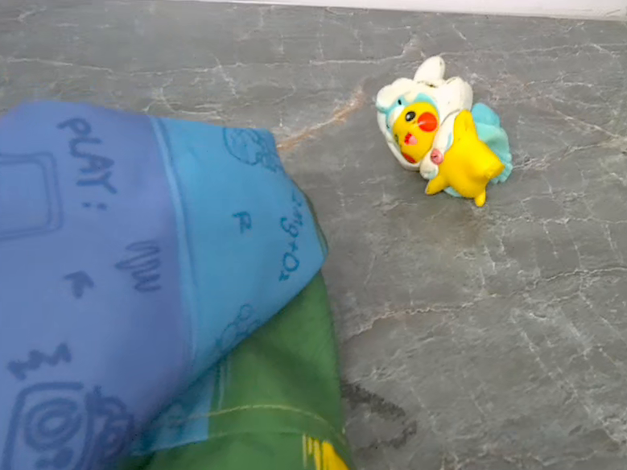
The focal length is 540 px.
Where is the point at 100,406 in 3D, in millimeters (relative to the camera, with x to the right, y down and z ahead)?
(-41, 33, 127)

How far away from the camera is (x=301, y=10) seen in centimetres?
39.5

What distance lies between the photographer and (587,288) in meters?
0.216

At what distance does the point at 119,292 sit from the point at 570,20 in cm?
38.1

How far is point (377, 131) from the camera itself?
11.79 inches

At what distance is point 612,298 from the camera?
21.1 cm

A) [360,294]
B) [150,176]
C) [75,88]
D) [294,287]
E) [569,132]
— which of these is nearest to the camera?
[150,176]

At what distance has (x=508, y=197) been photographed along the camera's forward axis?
0.258 metres

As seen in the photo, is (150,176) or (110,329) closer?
(110,329)

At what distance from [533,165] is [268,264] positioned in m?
0.171

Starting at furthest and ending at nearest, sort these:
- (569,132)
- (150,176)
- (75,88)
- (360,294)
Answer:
(75,88) → (569,132) → (360,294) → (150,176)

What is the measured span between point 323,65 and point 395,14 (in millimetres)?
83

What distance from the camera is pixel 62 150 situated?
152 mm

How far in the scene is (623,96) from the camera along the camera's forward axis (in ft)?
1.033

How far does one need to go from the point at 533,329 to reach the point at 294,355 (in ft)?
0.317

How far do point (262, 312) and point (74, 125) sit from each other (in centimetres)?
6.3

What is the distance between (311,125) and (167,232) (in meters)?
0.167

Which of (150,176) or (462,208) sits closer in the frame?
(150,176)

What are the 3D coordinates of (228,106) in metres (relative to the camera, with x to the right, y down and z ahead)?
(-0.041, -0.064, 0.321)

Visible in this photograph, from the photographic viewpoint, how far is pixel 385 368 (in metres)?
0.202

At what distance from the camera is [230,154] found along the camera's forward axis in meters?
0.171

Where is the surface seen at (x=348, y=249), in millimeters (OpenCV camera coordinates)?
(18, 6, 244)

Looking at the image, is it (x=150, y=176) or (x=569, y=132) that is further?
(x=569, y=132)
